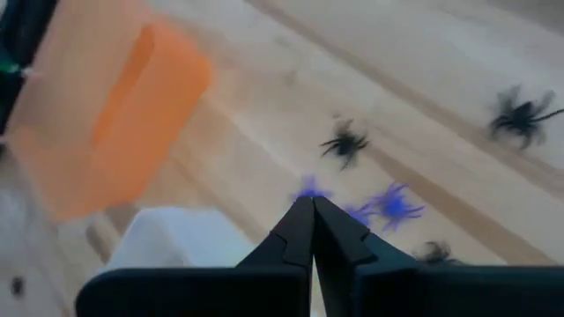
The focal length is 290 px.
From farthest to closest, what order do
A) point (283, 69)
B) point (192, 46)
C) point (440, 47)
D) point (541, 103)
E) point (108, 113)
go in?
point (108, 113) → point (192, 46) → point (283, 69) → point (440, 47) → point (541, 103)

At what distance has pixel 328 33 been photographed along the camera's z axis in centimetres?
20.7

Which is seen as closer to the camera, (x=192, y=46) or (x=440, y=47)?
(x=440, y=47)

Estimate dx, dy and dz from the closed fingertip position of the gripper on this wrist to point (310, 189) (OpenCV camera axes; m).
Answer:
(0.006, 0.004, 0.102)

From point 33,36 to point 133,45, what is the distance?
0.603 feet

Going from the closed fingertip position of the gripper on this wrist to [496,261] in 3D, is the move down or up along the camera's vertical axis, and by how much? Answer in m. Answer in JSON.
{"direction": "down", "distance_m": 0.041}

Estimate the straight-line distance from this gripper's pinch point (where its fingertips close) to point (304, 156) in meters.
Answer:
0.11

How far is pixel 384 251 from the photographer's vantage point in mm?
64

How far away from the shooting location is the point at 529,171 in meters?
0.16

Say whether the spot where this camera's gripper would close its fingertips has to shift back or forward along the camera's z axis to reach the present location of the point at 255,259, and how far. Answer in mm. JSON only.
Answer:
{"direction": "back", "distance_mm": 49}

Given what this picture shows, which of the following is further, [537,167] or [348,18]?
[348,18]

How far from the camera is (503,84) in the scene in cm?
16.2

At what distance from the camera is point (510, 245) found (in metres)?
0.16

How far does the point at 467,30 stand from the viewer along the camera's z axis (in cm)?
17.0

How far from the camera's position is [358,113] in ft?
0.65

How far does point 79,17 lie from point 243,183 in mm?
283

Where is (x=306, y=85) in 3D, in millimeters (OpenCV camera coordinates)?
(14, -54, 214)

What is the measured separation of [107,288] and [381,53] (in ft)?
0.65

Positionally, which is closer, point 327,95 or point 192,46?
point 327,95

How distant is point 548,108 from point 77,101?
41.6 centimetres

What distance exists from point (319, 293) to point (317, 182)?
0.08m

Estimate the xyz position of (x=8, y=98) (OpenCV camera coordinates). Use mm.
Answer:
(-362, -78, 368)

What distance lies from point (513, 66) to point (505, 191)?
0.07 metres

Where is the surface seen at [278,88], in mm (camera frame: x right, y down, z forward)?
(-7, -55, 224)

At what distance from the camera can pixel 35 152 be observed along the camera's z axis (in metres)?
0.27

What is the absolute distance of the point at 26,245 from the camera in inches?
15.00

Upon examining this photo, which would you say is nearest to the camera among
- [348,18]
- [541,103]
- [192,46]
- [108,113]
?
[541,103]
